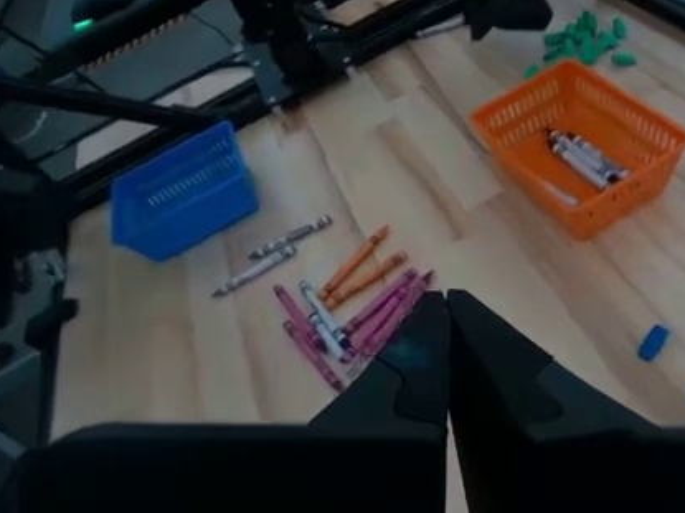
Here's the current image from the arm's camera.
Operator: Side offset from my fingertips to the orange basket at (568, 101)? Measure in cm.
Robot: Best guess: 15.7 cm right.
Operator: Lateral shift needed to align the end effector with the grey crayon at (304, 231)? Measure in cm.
Robot: 9.7 cm left.
Operator: Along the approach axis, how far is the orange basket at (568, 101) ahead of the jaws? Measure in cm.
Robot: 41.9 cm or so.
Operator: Robot, how far forward along the gripper's pointing direction is the grey crayon at (304, 231) from your fingertips? Measure in cm.
Robot: Around 40.0 cm to go.
